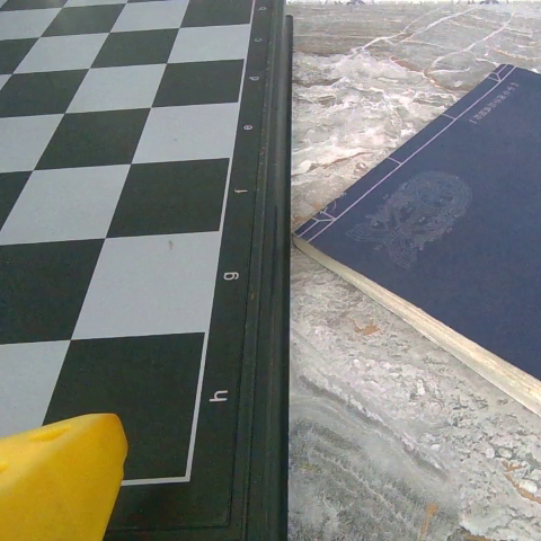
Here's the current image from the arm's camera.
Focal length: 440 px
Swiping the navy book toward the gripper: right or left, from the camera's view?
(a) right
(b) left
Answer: (b)
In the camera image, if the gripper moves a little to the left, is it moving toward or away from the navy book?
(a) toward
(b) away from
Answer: (b)
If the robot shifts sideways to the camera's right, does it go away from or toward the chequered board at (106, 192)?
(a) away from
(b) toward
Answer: (a)
